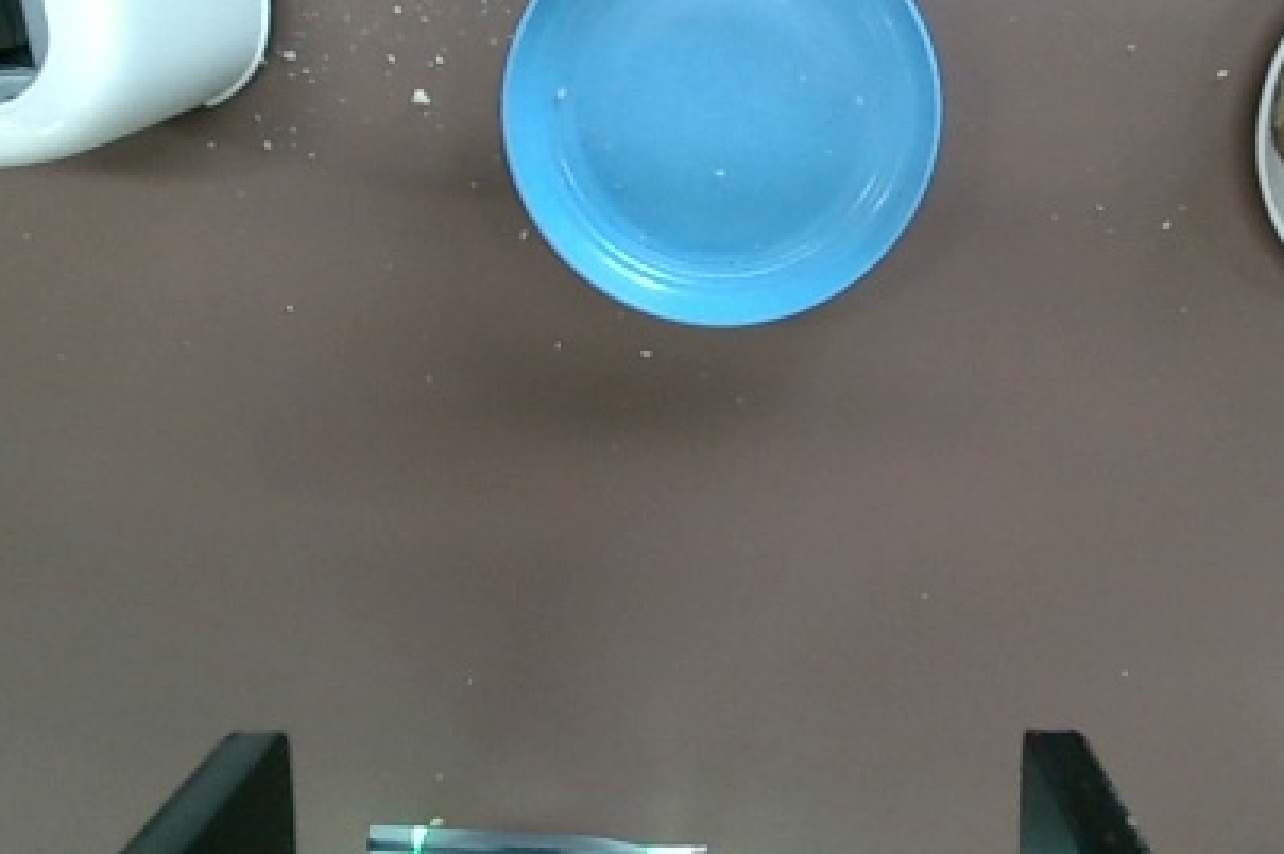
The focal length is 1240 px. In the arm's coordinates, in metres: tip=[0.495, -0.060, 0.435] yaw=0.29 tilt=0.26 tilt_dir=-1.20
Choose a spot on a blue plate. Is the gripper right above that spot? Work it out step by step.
Blue plate: pixel (718, 78)
Going straight down, the gripper lands at: (695, 107)
Gap right in the picture ≈ 0.011 m
Gap up in the picture ≈ 0.013 m
Picture right, in the arm's axes = (cos(yaw), sin(yaw)) = (cos(0.29), sin(0.29)) = (0.958, 0.286)
Picture up, in the arm's axes = (-sin(yaw), cos(yaw)) = (-0.286, 0.958)
Move = gap right × picture right + gap up × picture up = 0.011 × (0.958, 0.286) + 0.013 × (-0.286, 0.958) = (0.007, 0.016) m
New position = tip + move = (0.495, -0.060) + (0.007, 0.016) = (0.502, -0.044) m
Length of the move = √(0.007² + 0.016²) = 0.017 m
Lined up (within 0.02 m)? 0.017 < 0.02, so yes
